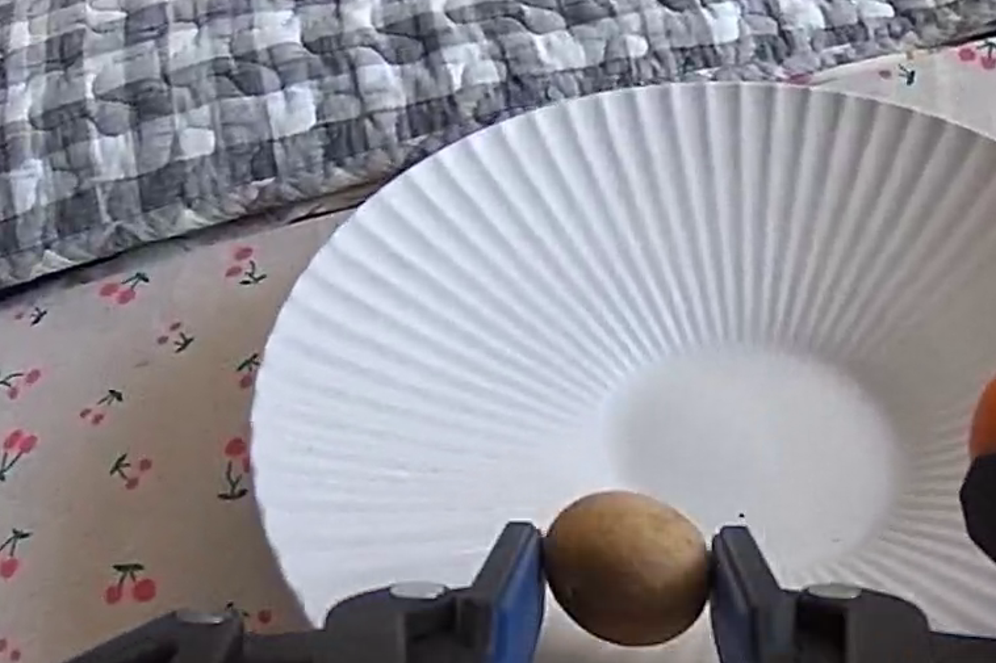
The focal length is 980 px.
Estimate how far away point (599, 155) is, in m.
0.269
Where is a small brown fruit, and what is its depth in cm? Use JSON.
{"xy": [623, 557], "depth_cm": 14.2}
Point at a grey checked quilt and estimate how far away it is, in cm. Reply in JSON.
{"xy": [83, 47], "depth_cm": 29.8}
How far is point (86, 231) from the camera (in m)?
0.284
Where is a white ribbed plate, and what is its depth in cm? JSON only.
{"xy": [754, 307], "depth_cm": 25.6}
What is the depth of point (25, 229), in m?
0.279
